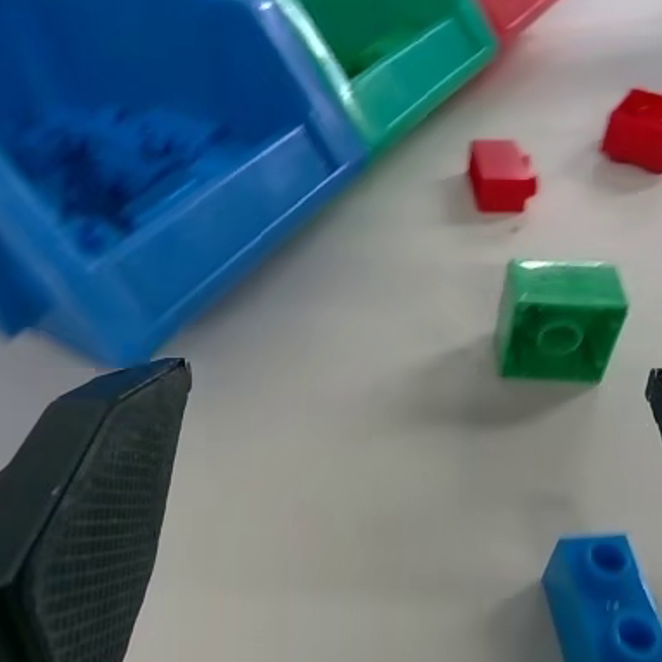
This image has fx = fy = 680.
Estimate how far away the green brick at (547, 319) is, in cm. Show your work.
Physical span ≈ 3.5 cm
Edges: (501, 316), (623, 324)
Span in pixels = sqrt((623 - 501)^2 + (324 - 316)^2) = 122 px
Depth = focal length * physical span / span in pixels = 680 * 3.5 / 122 = 19.5 cm
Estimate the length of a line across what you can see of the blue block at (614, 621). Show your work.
Physical span ≈ 2.2 cm
Edges: (561, 639), (655, 608)
Span in pixels = sqrt((655 - 561)^2 + (639 - 608)^2) = 99 px
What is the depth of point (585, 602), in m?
0.140
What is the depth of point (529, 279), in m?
0.197
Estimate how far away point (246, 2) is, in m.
0.231
